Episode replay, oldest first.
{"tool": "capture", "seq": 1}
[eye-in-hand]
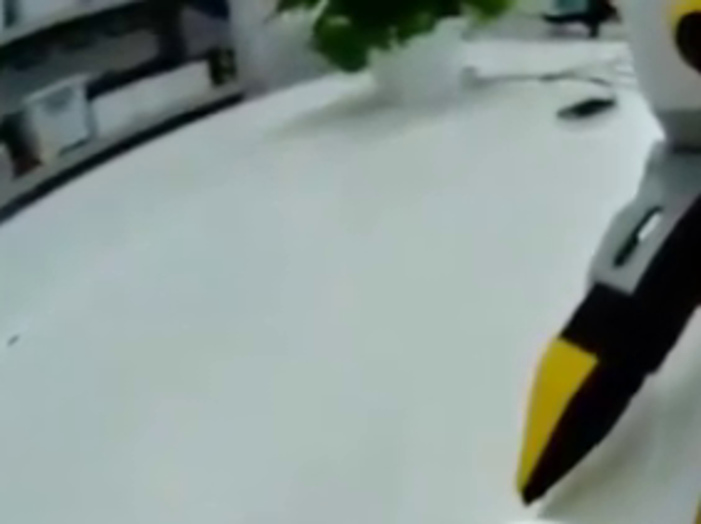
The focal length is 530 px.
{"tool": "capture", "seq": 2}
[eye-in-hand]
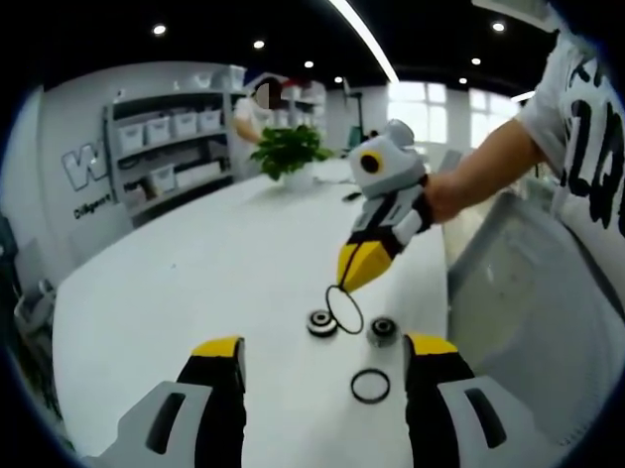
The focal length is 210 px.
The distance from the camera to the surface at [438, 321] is 0.248 m.
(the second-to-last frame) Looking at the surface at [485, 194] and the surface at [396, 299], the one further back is the surface at [485, 194].
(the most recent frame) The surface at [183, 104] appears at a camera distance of 1.878 m.
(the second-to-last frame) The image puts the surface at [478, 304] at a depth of 0.251 m.
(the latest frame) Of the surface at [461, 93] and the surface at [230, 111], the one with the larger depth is the surface at [461, 93].
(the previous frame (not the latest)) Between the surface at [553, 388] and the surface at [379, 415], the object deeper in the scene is the surface at [379, 415].
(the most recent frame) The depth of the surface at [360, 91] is 4.532 m.
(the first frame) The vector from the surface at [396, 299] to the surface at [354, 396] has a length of 0.074 m.
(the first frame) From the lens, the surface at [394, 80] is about 0.772 m away.
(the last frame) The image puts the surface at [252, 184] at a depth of 1.213 m.
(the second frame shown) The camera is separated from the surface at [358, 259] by 0.174 m.
